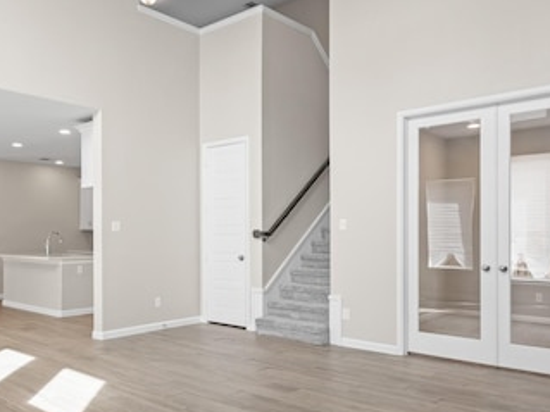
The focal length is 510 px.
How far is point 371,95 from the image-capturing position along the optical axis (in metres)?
5.64

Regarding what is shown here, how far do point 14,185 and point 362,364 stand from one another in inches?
325

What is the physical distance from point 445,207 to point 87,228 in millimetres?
4469

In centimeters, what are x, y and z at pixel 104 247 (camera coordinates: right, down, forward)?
(-199, 48, 574)

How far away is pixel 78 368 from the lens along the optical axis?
4.42 meters

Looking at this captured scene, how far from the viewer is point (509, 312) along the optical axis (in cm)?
483

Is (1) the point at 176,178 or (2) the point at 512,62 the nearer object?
(2) the point at 512,62

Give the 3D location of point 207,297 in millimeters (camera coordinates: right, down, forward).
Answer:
(-942, 1256, 6896)

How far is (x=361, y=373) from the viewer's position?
4.56m

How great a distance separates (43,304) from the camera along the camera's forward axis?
7.77 m

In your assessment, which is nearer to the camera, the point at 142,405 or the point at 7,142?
the point at 142,405

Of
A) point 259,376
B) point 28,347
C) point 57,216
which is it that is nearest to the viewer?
point 259,376

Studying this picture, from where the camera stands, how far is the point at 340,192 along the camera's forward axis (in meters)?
5.73

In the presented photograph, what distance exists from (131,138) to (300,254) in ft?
8.92

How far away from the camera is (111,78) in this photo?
5926 mm

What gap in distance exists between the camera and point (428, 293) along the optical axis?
5.23 metres

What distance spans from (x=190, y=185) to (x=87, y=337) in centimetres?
243

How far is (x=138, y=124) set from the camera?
6.27m

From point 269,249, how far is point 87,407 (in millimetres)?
3531

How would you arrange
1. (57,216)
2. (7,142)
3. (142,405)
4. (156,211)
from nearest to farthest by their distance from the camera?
(142,405) < (156,211) < (7,142) < (57,216)

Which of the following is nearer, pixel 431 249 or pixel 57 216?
pixel 431 249

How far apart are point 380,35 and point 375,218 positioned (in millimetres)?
1854

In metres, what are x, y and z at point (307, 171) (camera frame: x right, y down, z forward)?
(0.41, -0.47, 7.52)
